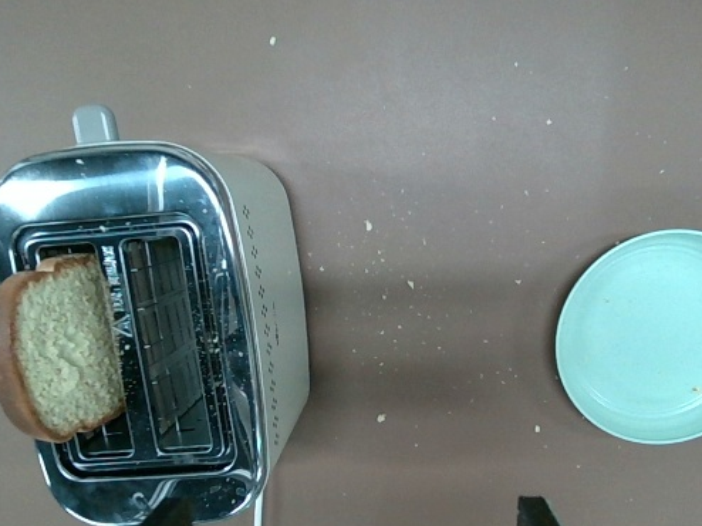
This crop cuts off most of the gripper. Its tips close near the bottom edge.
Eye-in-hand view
required lateral move for the toaster located at [145, 334]: left
TCP to the toaster located at [145, 334] along tool axis (mm): 184
TCP to the pale green plate located at [668, 334] along tool axis (mm): 344
the toaster located at [145, 334] vertical offset from gripper line, end-effector frame (mm; count down as positive): -24
the pale green plate located at [668, 334] lateral offset from jaws (mm; count right as positive): 266
